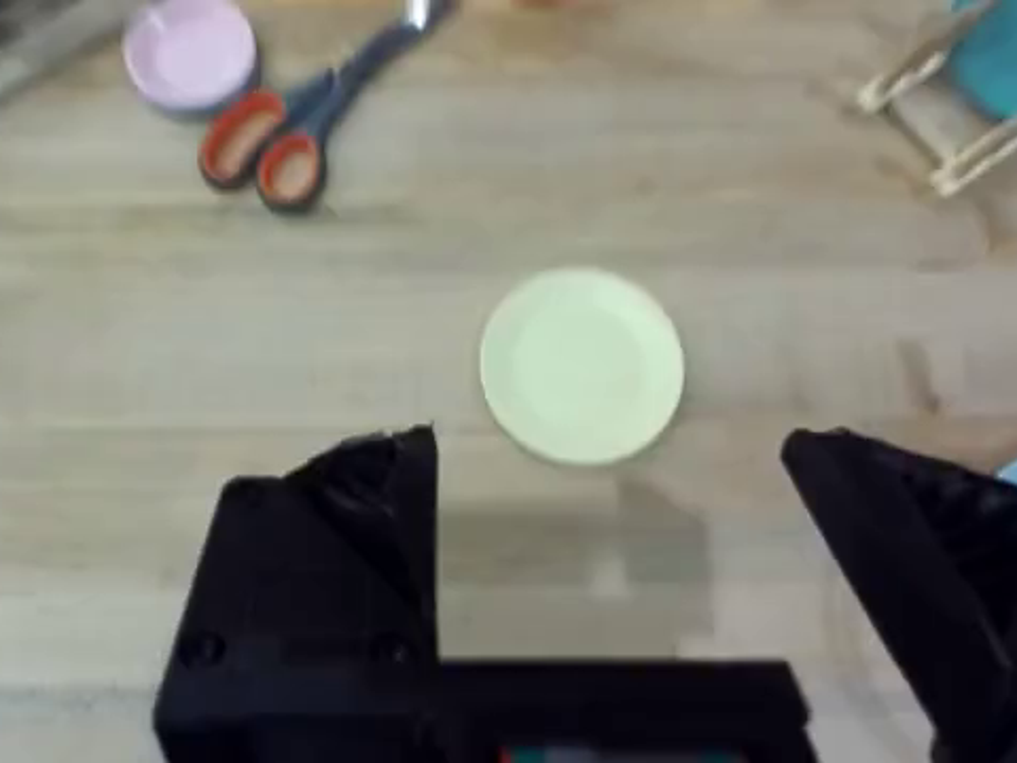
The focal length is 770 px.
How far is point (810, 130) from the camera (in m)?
0.481
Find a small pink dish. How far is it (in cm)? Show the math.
Pixel: (191, 54)
Edge pixels: (123, 60), (261, 60)
Apparent size = 261 − 123 = 138 px
Physical size ≈ 8.4 cm
Depth = focal length × physical size / apparent size = 770 × 8.4 / 138 = 46.9 cm
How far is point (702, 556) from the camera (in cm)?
42.0
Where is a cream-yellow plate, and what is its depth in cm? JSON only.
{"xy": [585, 367], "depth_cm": 44.2}
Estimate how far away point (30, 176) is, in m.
0.472
